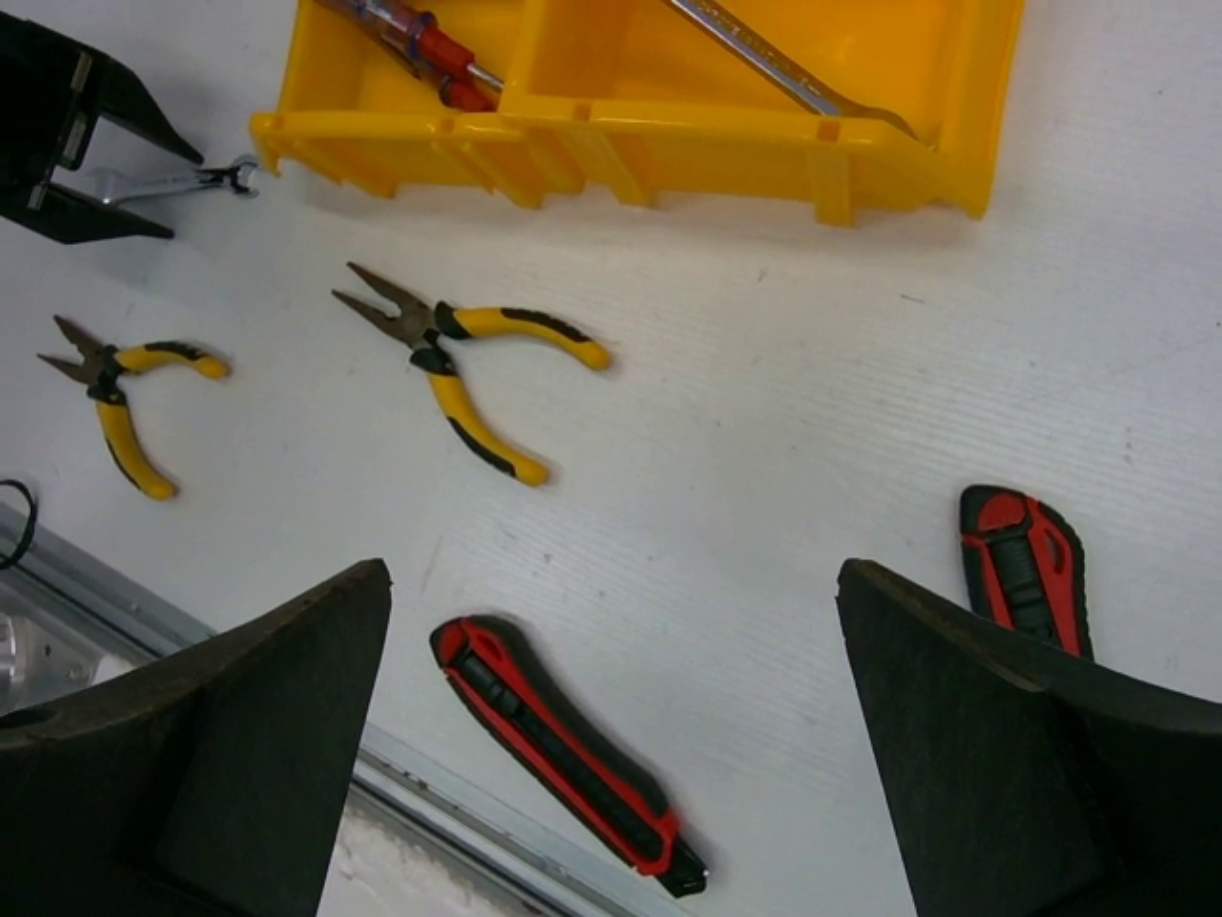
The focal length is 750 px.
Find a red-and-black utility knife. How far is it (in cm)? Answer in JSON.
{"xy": [489, 663], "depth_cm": 33.6}
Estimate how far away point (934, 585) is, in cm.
29.0
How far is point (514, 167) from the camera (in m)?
0.32
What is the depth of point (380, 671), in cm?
37.4
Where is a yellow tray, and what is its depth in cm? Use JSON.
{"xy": [718, 132], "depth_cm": 25.5}
